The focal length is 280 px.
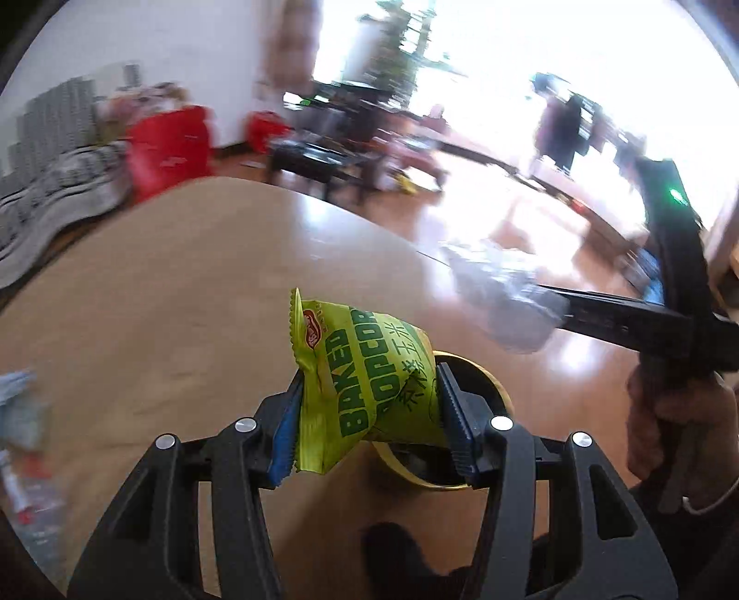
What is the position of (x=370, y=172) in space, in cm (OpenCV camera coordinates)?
(0.2, -71.1, 146.1)

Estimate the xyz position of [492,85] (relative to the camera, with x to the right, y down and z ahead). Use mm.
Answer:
(1155, -2038, 1921)

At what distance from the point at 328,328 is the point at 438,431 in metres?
0.06

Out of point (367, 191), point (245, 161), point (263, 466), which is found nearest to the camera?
point (263, 466)

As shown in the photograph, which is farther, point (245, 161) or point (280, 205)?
point (245, 161)

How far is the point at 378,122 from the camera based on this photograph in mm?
1358

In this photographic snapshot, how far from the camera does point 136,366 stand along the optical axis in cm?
18.8

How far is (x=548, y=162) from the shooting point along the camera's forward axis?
195.9 centimetres

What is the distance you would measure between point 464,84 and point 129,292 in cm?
298.7

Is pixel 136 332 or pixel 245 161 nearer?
pixel 136 332

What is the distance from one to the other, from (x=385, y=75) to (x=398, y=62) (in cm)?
17.5

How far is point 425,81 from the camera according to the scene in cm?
211.0

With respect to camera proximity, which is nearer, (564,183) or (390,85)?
(390,85)

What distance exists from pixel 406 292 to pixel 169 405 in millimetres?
263

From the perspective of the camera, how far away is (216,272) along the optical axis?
28.9 cm

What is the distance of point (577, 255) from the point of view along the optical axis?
155.3 centimetres

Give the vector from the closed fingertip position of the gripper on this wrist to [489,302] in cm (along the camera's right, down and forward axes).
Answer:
(6.4, -3.4, 1.3)

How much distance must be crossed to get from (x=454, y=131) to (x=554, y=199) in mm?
1296

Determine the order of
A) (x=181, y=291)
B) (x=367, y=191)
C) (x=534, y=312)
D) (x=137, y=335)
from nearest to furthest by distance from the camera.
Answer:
(x=534, y=312)
(x=137, y=335)
(x=181, y=291)
(x=367, y=191)

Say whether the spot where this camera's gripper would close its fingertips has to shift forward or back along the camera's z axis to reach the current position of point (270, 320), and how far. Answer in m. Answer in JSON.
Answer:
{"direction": "forward", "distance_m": 0.125}

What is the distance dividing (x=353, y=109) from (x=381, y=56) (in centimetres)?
106.4

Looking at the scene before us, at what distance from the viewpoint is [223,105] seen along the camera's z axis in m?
1.49

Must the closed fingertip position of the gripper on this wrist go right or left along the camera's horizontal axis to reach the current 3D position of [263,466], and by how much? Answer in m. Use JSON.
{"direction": "left", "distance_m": 0.028}

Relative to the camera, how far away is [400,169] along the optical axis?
1.57m

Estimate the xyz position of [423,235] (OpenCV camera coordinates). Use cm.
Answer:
(25.4, -31.3, 131.1)

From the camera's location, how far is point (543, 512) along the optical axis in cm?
15.0

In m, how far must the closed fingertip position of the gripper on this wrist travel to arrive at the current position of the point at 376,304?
0.17
